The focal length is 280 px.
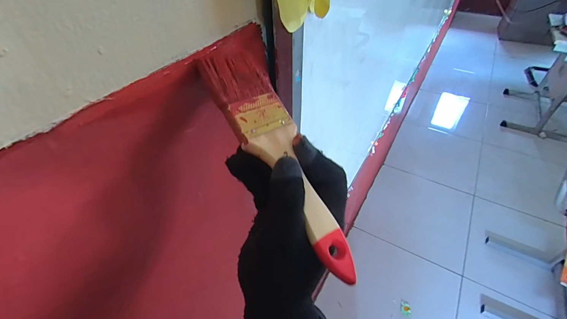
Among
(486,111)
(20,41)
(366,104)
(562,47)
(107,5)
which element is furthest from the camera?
(486,111)

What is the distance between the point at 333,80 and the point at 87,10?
119.7cm

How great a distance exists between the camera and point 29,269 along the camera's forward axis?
160mm

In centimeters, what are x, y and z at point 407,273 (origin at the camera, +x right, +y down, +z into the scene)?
(61.6, 56.5, 137.3)

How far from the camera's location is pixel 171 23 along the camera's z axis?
0.607 ft

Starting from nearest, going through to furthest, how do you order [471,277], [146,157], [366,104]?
[146,157] → [366,104] → [471,277]

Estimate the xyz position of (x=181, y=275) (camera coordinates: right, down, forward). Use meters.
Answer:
(-0.108, 0.124, 0.295)

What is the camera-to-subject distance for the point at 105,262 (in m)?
0.20

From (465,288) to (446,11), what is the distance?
1570 millimetres

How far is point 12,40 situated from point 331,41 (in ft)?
3.92

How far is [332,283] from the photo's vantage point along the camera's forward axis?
1327mm

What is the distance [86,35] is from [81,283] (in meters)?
0.16

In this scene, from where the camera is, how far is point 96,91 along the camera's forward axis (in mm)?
158

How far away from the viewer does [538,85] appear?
2115 millimetres

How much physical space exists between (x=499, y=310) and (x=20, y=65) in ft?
5.63

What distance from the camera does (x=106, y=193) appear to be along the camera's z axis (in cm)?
18.4

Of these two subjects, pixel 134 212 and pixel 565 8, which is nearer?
pixel 134 212

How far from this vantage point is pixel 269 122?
0.21 meters

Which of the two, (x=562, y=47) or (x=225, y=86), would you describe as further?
(x=562, y=47)

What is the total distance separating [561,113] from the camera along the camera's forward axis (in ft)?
6.25

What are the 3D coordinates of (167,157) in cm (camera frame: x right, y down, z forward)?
(-9.4, -0.2, 22.2)

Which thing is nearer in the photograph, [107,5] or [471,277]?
[107,5]

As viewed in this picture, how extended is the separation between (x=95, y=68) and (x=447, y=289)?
1576 mm
